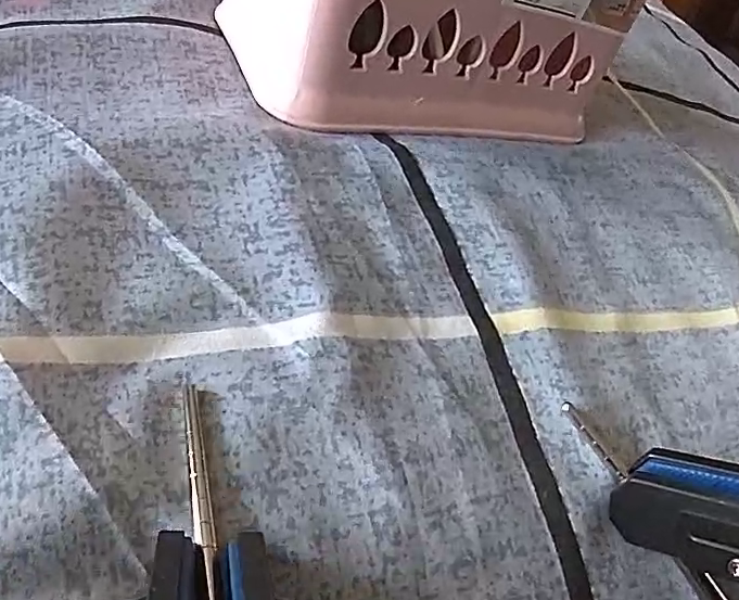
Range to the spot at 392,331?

169 mm

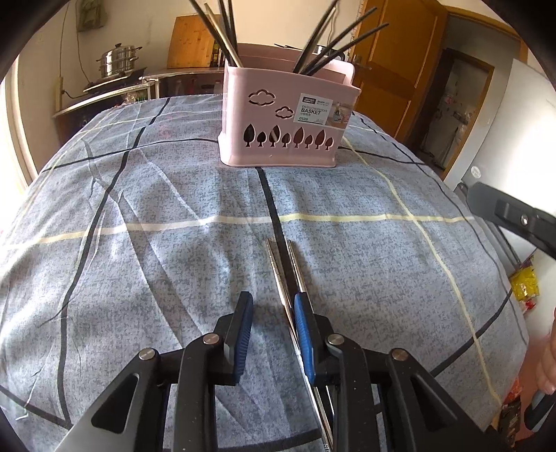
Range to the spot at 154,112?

325 mm

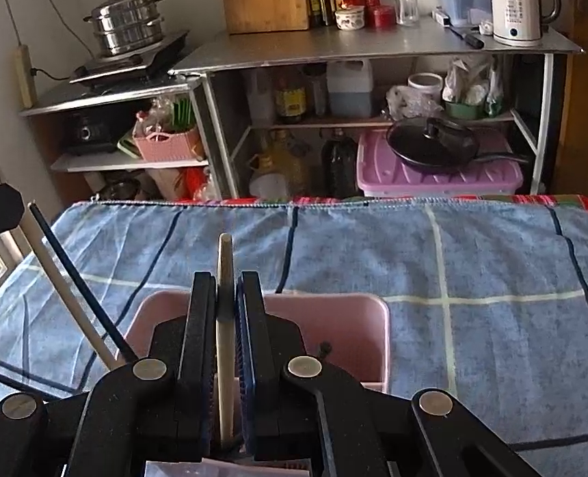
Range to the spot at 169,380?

77 mm

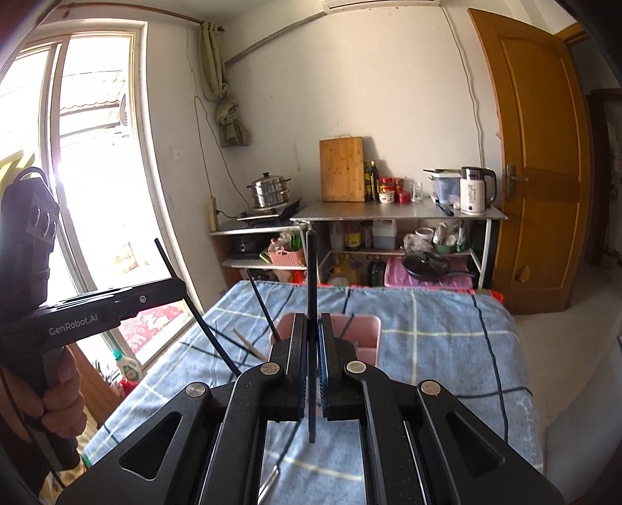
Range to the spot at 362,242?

1621 mm

